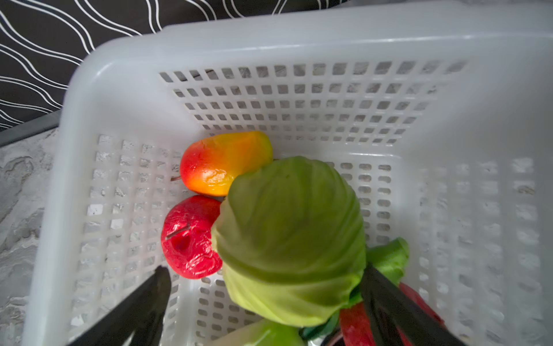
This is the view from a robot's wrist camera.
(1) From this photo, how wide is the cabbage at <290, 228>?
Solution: 8.5 centimetres.
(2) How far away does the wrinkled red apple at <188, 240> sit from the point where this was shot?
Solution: 14.4 centimetres.
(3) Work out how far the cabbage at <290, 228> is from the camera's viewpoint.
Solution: 9.9 centimetres.
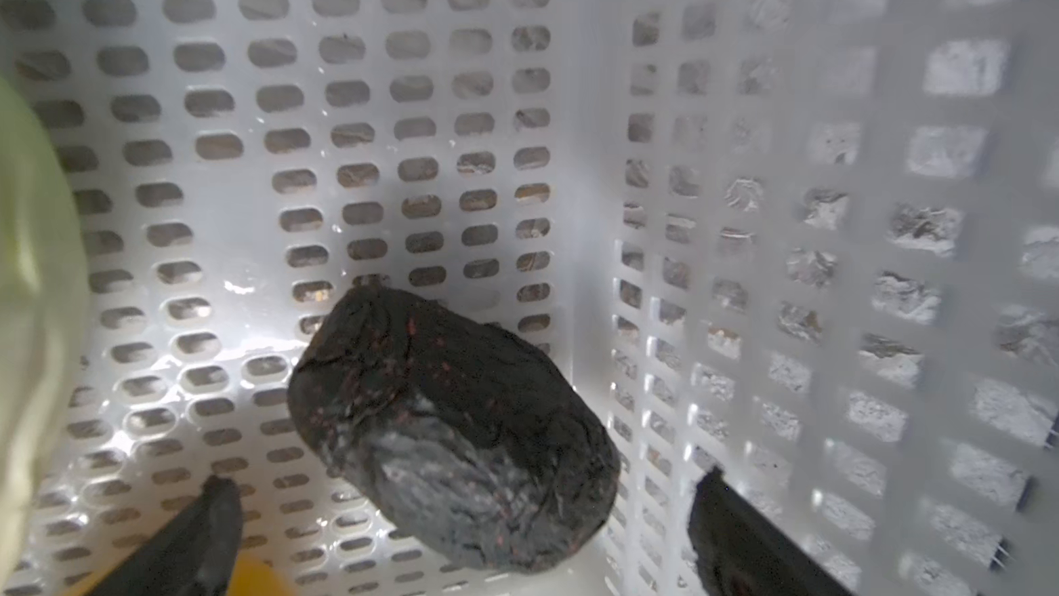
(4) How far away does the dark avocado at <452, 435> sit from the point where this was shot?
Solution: 9.9 centimetres.
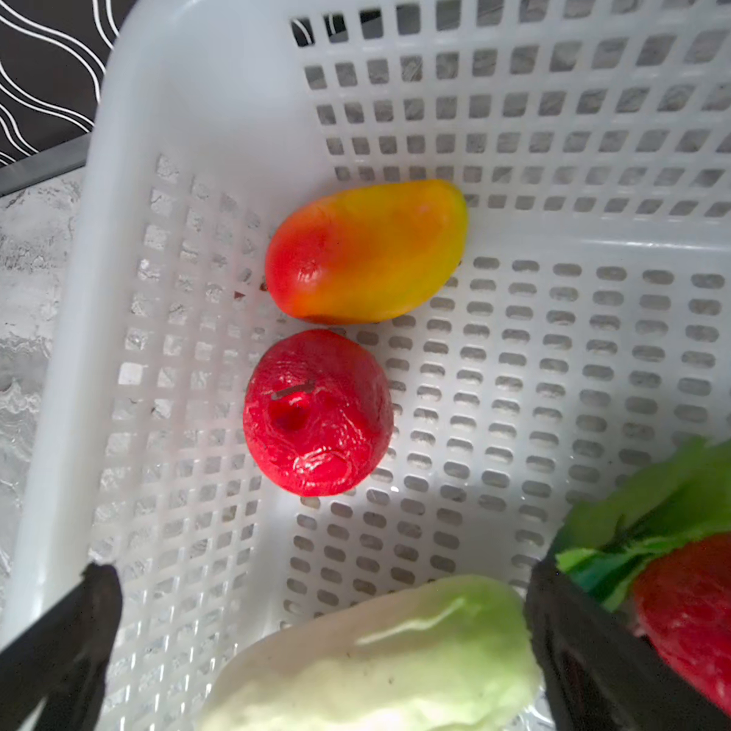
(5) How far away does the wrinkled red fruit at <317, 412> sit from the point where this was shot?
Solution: 14.4 centimetres.
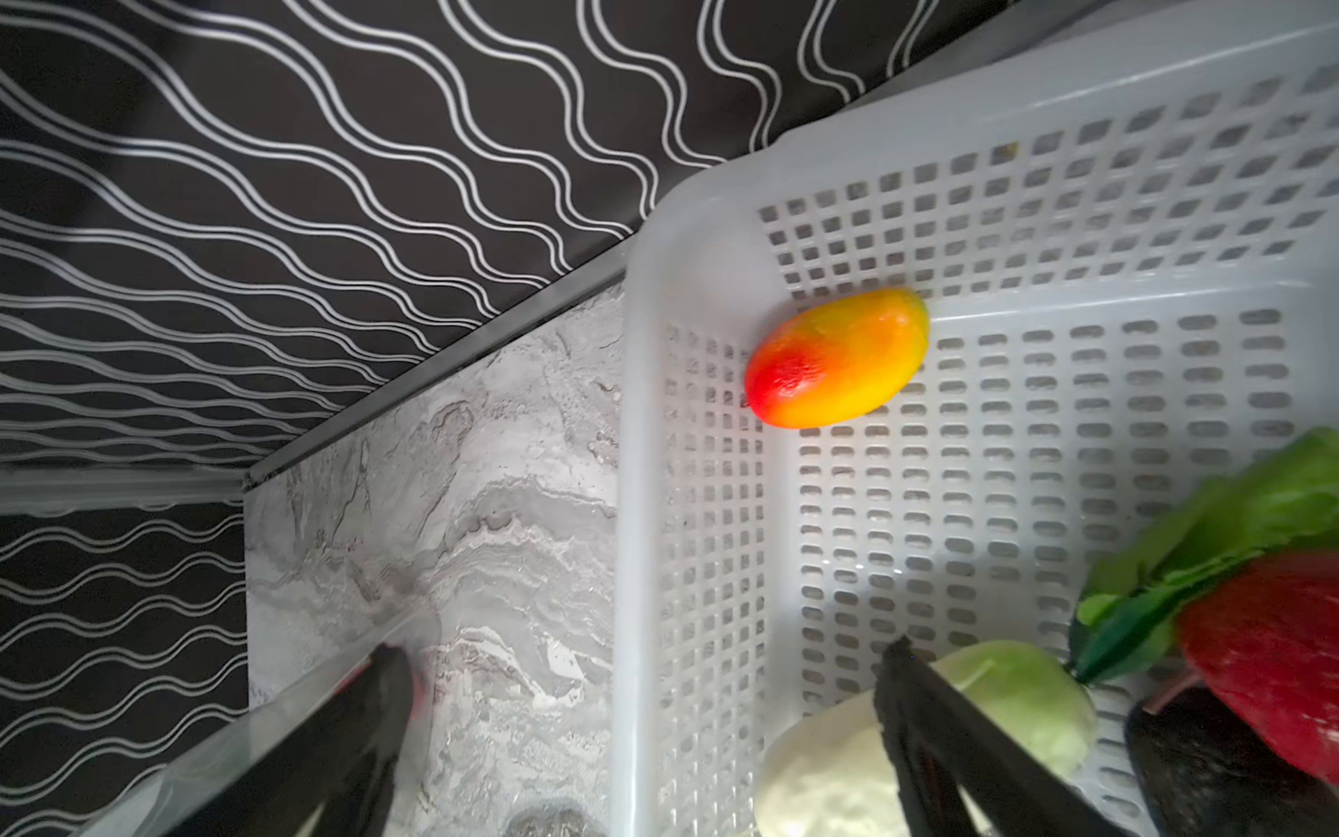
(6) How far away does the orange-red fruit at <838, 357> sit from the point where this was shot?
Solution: 19.5 centimetres.
